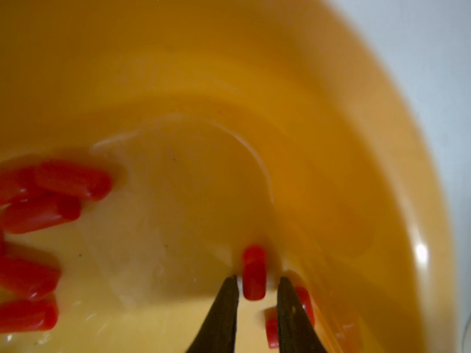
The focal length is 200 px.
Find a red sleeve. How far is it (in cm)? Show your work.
Position in the image: (253, 265)
Edge pixels: (242, 273), (266, 273)
Apparent size = 266 - 242 = 24 px
Physical size ~ 1.1 cm
Distance = focal length * physical size / apparent size = 200 * 1.1 / 24 = 9.2 cm
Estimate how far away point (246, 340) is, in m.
0.105
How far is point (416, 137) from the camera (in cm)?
9.1
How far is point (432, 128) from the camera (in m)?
0.091
